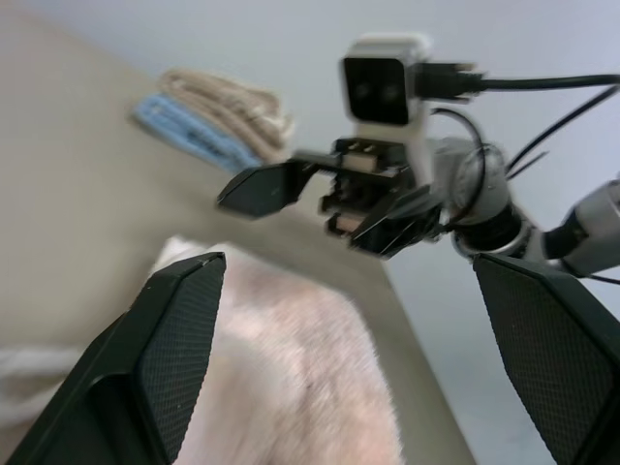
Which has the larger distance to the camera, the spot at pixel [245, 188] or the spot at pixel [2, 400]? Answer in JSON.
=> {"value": "spot at pixel [245, 188]"}
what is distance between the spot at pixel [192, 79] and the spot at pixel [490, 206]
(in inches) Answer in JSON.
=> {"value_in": 13.4}
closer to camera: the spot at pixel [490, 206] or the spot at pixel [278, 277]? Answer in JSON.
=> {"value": "spot at pixel [278, 277]"}
